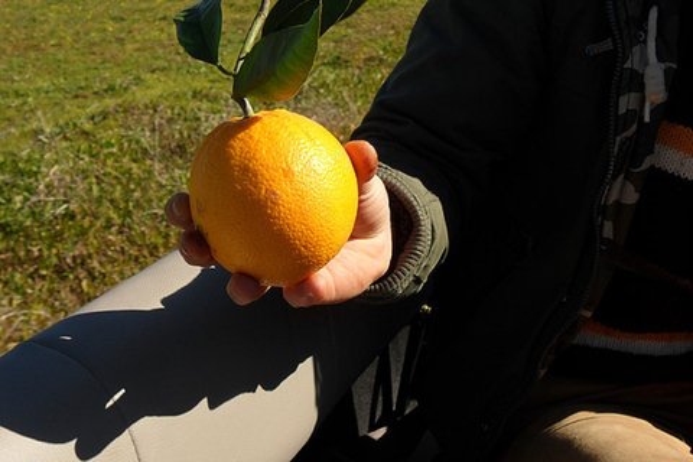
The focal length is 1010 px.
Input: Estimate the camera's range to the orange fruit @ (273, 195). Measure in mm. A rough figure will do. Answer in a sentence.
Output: From the lens, the orange fruit @ (273, 195) is about 482 mm away.
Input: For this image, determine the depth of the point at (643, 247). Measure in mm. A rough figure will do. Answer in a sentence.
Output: Relative to the camera, the point at (643, 247) sits at a depth of 647 mm.
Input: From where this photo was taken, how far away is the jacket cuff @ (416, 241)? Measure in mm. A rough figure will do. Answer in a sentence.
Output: The z-distance from the camera to the jacket cuff @ (416, 241) is 608 mm.
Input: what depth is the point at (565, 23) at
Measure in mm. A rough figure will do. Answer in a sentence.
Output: The camera is separated from the point at (565, 23) by 633 mm.
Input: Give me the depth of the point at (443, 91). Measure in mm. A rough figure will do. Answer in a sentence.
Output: Seen from the camera, the point at (443, 91) lies at a depth of 662 mm.
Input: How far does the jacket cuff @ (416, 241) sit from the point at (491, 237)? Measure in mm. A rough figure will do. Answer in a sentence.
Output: The estimated distance from the jacket cuff @ (416, 241) to the point at (491, 237) is 111 mm.
